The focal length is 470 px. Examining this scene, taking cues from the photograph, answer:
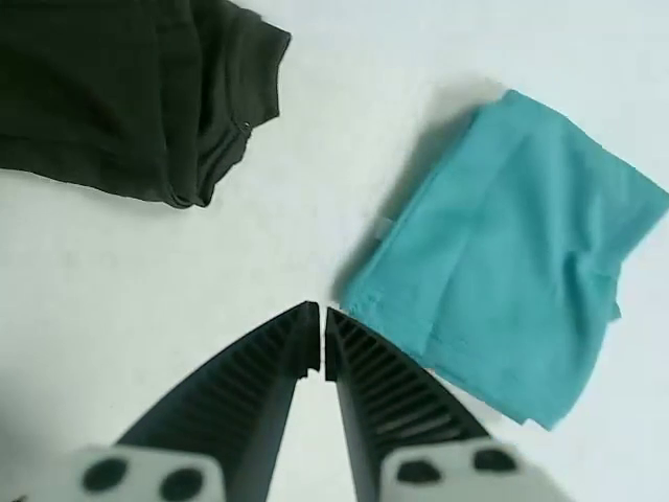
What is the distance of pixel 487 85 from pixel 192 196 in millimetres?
180

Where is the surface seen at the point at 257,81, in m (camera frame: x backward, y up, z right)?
(-0.241, 0.087, -0.044)

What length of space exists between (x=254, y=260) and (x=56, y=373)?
0.11 meters

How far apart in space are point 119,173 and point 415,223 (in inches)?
5.99

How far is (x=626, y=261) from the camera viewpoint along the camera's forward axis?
313mm

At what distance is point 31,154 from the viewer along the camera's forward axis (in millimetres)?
219

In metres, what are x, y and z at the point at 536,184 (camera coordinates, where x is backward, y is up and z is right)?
(-0.271, 0.038, 0.110)

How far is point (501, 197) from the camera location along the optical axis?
0.27 meters

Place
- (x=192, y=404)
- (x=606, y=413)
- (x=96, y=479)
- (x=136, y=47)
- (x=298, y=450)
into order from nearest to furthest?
(x=96, y=479) < (x=192, y=404) < (x=136, y=47) < (x=298, y=450) < (x=606, y=413)

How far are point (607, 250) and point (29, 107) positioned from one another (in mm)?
322

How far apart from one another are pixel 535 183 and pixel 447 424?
21.6 centimetres

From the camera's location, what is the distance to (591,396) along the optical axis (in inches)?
12.32

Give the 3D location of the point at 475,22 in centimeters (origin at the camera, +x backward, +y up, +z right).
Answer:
(-27.3, 13.2, 7.6)

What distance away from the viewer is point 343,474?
272 millimetres

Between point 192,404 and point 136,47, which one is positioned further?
point 136,47

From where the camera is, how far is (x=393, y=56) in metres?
0.26

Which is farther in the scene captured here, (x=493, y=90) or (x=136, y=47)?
(x=493, y=90)

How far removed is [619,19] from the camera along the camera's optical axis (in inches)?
11.75

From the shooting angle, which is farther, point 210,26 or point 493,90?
point 493,90

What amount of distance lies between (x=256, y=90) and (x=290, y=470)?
206 mm

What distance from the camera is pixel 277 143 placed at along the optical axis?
0.821ft

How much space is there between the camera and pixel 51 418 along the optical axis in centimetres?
23.2

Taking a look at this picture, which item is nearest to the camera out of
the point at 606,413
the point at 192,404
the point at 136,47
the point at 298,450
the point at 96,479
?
the point at 96,479
